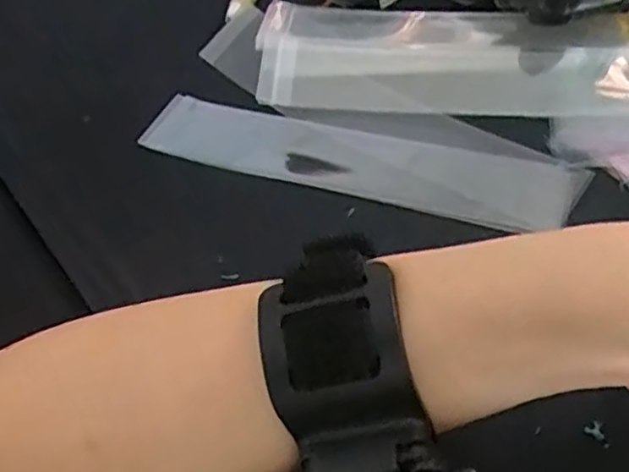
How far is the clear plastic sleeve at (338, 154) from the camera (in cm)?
29.9
